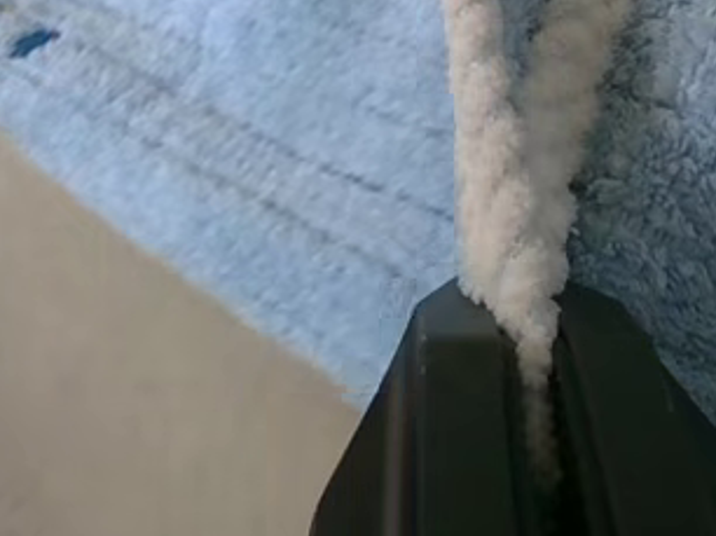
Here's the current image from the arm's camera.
<question>How far is the spot at pixel <321, 190> from me, looking through this camera, in millimeters?</question>
<answer>123 mm</answer>
<question>What is the direct line distance between the spot at pixel <321, 190> and the spot at pixel <164, 143>, in millimeters?</question>
<answer>37 mm</answer>
<question>Give the depth of the spot at pixel <480, 253> relative to the camera. Report lengths in millimeters.</question>
<answer>82 mm</answer>
<question>Please tell me the depth of the spot at pixel <122, 125> as seen from the camera. Report lengths in millimeters.</question>
<answer>157 mm</answer>
<question>Estimate depth: the spot at pixel <57, 289>. Report lengths in millimeters.</question>
<answer>190 mm</answer>
